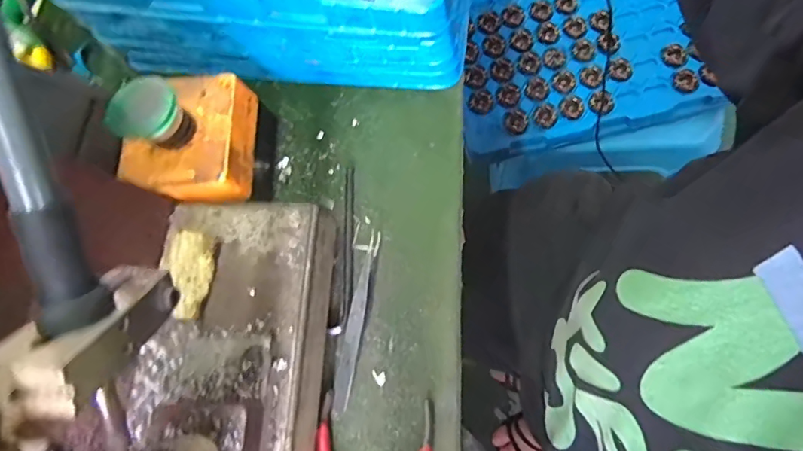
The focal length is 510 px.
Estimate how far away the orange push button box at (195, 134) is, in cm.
33.9
